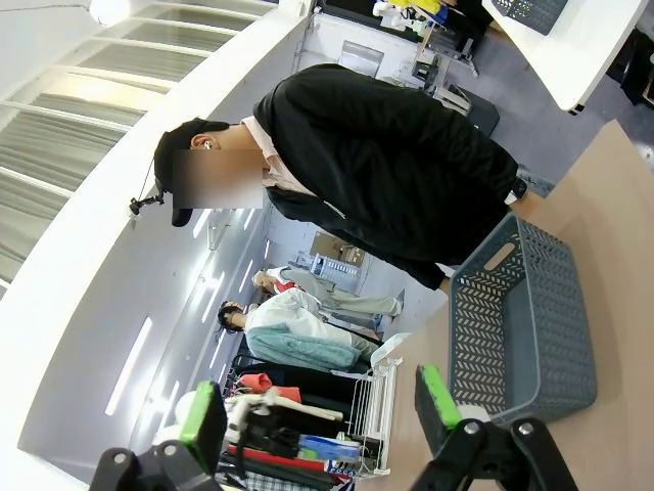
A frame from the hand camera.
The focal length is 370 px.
Operator: Give me the depth of pixel (620, 284). A rough figure will do.
Robot: In camera coordinates, pixel (620, 284) has a depth of 40 centimeters.
Operator: Tell me the distance from the viewpoint to pixel (620, 232). A rough figure will do.
Robot: In this image, the depth of pixel (620, 232) is roughly 42 centimeters.
Operator: how far is pixel (629, 361) from pixel (607, 313) in real life
A rough figure will do.
Robot: The actual distance between pixel (607, 313) and pixel (629, 361) is close to 9 centimeters.
Operator: how much behind pixel (607, 313) is pixel (376, 189)
A rough figure will do.
Robot: Relative to pixel (607, 313), pixel (376, 189) is further back by 32 centimeters.
Operator: whats closer to the camera pixel (377, 196) or pixel (629, 361)
Robot: Of pixel (377, 196) and pixel (629, 361), the camera is closer to pixel (629, 361).
